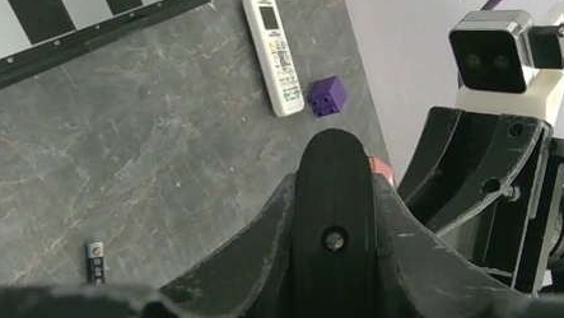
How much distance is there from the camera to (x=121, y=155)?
40.7cm

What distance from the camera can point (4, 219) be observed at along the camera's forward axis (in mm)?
330

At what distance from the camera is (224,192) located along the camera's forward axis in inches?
19.60

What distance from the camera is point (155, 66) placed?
1.487ft

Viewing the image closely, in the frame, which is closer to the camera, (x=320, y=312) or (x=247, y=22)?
(x=320, y=312)

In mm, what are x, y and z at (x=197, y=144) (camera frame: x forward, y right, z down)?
(478, -70, -13)

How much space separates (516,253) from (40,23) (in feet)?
0.989

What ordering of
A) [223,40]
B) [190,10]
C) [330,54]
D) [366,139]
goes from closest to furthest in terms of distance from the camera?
[190,10] → [223,40] → [330,54] → [366,139]

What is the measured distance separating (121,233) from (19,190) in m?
0.078

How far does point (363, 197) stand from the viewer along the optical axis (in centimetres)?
10.0

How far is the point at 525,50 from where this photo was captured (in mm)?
275

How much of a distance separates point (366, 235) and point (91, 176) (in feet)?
1.045

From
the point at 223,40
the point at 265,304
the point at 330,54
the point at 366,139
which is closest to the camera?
the point at 265,304

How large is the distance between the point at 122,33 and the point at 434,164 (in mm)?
246

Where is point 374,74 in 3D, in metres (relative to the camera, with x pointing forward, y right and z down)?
(0.868, 0.151, -0.136)

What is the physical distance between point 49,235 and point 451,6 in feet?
2.126

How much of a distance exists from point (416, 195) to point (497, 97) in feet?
0.262

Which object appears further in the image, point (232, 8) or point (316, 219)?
point (232, 8)

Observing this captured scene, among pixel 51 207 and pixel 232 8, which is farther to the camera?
pixel 232 8

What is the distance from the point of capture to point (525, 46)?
0.274m

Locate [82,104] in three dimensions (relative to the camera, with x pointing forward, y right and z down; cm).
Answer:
(38.7, -13.4, -3.7)

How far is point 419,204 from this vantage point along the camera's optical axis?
0.267 meters

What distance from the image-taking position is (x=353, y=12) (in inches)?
33.86
